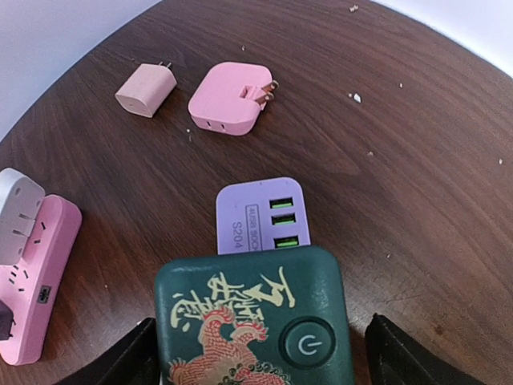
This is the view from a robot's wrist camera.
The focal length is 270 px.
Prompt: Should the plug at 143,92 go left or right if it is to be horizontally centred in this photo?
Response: right

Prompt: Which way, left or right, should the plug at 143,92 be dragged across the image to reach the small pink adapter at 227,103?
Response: right

